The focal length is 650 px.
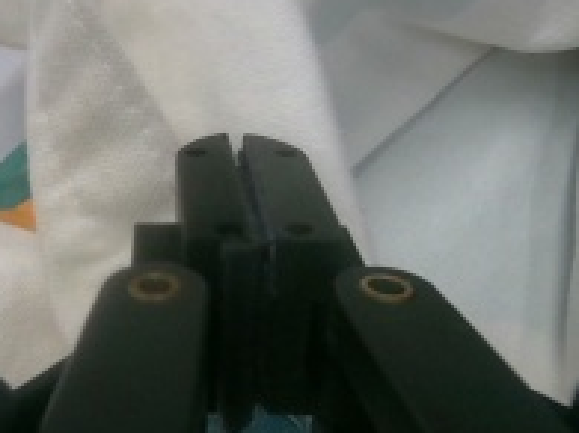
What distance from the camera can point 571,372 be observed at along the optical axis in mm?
173

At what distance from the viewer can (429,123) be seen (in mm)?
200

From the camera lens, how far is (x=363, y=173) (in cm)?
19.2

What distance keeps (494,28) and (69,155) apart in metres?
0.120

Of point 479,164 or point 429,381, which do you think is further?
point 479,164

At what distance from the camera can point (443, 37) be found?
202 mm

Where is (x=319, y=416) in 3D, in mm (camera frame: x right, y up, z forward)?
(4, -28, 91)

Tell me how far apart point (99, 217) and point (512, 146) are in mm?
121

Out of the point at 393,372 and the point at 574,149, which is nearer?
the point at 393,372

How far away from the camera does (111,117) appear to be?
0.137m

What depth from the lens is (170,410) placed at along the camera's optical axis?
2.33 inches

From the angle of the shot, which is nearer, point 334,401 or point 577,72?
point 334,401

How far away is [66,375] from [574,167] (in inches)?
6.68

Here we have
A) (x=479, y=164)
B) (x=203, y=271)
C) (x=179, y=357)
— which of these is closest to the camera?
(x=179, y=357)

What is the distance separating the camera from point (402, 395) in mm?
65

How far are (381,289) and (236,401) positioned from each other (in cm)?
2.6

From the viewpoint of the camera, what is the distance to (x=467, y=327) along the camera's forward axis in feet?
0.253

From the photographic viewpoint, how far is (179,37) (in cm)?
13.6

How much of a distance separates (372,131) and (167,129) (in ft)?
0.255

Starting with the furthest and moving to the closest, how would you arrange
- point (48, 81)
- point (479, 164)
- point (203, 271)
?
point (479, 164), point (48, 81), point (203, 271)

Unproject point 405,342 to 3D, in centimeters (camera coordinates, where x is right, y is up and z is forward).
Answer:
(1.3, -1.4, 7.4)

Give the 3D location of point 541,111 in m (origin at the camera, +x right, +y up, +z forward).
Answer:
(0.072, 0.030, 0.204)

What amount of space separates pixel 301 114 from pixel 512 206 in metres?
0.087
